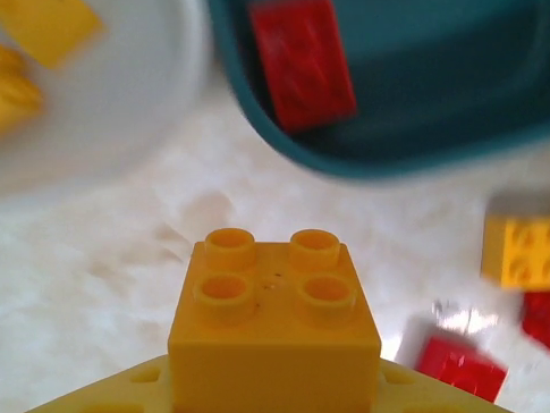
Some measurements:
sensor-to-white container at (138, 90) distance: 20.0cm.
sensor-to-yellow-orange lego at (275, 334) distance: 6.3cm.
sensor-to-surface at (230, 303) distance: 6.4cm.
sensor-to-teal container at (479, 112) distance: 20.6cm.
sensor-to-surface at (165, 210) distance: 21.1cm.
sensor-to-surface at (290, 72) distance: 18.3cm.
